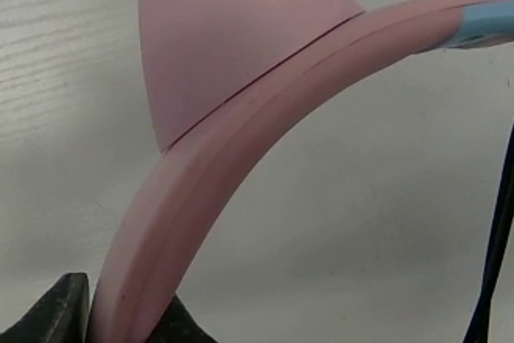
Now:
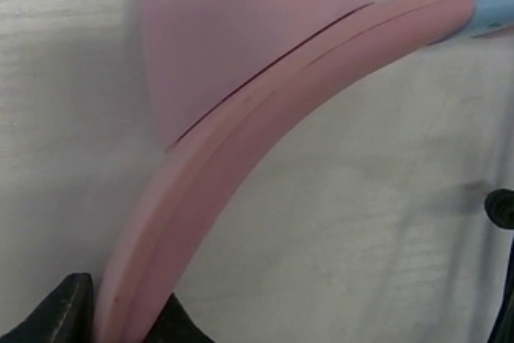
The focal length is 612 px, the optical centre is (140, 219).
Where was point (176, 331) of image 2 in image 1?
on the gripper
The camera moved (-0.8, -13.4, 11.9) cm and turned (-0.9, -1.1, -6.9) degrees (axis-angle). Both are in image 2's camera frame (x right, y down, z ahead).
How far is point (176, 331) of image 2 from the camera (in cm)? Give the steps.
Match in image 1: it moves with the camera, so can't triangulate
Depth: about 10.6 cm
